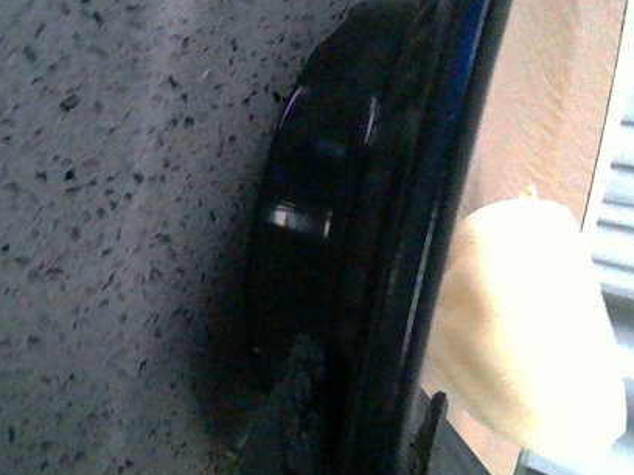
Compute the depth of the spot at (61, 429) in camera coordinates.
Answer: 10.4 centimeters
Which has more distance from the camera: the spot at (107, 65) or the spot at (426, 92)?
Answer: The spot at (107, 65)
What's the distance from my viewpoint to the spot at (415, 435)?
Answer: 7.6 centimeters
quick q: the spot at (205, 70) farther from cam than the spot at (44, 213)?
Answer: Yes
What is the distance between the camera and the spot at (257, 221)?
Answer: 13.1 centimeters
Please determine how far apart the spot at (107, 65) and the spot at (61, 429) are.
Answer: 6.2 centimeters
